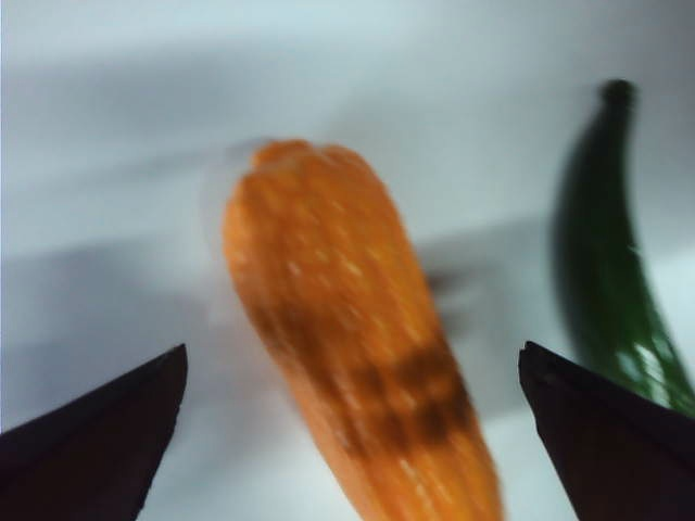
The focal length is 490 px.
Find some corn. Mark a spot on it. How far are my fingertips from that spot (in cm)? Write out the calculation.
Where the fingertips would meet: pixel (355, 360), depth ≈ 13.3 cm
Corn: pixel (348, 358), depth ≈ 12.4 cm
Ahead = object depth − fingertip depth = 12.4 − 13.3 = -0.9 cm
Right of the fingertips ≈ -0.2 cm
Down from the fingertips ≈ -0.2 cm
Straight-line distance = √(ahead² + right² + down²) = √((-0.9)² + (-0.2)² + (-0.2)²) = 0.9 cm
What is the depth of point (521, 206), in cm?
18.9
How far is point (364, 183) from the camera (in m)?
0.135
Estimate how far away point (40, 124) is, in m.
0.162
